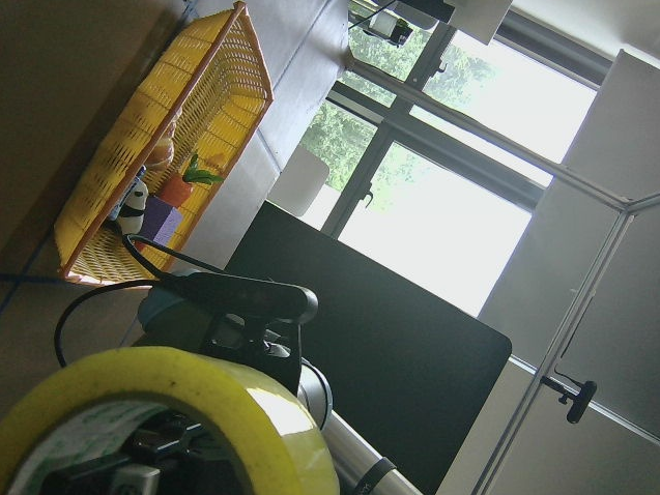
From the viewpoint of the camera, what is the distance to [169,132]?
61.8cm

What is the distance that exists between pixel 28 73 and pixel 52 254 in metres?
0.252

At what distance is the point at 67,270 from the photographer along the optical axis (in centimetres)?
53.3

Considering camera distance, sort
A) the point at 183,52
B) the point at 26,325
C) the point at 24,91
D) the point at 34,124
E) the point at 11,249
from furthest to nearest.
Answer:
the point at 26,325 > the point at 183,52 > the point at 11,249 > the point at 34,124 > the point at 24,91

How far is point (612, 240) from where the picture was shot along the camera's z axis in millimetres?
1315

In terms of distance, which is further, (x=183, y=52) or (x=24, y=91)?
(x=183, y=52)

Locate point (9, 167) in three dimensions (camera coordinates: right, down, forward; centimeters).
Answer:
(-31.7, -8.0, 47.7)

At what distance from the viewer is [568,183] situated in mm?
1356

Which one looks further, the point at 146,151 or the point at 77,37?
the point at 146,151

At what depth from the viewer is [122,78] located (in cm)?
56.4

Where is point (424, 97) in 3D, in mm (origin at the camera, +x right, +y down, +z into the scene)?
(269, -427, 1377)

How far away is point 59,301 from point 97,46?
0.366 m

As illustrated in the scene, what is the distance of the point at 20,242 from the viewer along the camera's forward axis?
0.546 meters

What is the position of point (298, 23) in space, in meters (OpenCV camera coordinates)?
(-0.062, -0.446, 0.961)

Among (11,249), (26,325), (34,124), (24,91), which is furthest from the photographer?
(26,325)

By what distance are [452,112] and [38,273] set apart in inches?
44.34

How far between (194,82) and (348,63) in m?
0.935

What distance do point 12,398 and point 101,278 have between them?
254 millimetres

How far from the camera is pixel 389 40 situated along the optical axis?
4.770 ft

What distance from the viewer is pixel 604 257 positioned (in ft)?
4.297

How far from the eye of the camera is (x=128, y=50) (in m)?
0.550

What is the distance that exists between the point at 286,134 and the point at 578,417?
41.23 inches

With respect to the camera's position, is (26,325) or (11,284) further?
(26,325)
